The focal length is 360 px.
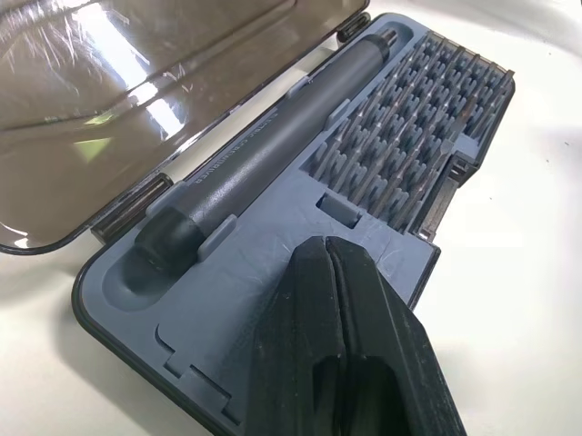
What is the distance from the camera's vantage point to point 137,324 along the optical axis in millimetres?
90

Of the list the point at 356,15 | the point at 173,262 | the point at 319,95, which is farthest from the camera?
the point at 356,15

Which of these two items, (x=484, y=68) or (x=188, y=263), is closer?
(x=188, y=263)

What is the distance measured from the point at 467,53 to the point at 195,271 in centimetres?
16.3

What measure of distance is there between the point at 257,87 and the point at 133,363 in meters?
0.117

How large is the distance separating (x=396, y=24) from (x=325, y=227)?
0.128m

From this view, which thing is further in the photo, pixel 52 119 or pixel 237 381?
pixel 52 119

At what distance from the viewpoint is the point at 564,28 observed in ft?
0.869

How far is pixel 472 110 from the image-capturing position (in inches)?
5.95

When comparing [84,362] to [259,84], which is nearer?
[84,362]

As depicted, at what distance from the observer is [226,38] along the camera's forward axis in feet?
0.514

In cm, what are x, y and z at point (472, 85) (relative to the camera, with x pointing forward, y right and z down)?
(15.9, 8.1, -6.0)

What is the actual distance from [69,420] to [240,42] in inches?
5.99

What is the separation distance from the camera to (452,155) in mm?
138

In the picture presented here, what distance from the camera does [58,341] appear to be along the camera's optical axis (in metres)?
0.101

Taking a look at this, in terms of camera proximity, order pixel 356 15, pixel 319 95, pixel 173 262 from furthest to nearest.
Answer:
pixel 356 15, pixel 319 95, pixel 173 262

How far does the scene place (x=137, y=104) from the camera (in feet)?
0.422

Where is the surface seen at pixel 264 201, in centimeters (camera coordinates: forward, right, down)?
(11.4, -0.9, -0.6)

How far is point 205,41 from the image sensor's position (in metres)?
0.151

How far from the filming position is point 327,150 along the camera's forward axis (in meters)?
0.126

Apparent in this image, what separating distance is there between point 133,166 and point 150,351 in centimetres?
6.5

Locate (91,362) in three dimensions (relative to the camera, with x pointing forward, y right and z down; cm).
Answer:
(9.9, -5.6, 4.0)

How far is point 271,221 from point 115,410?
66mm
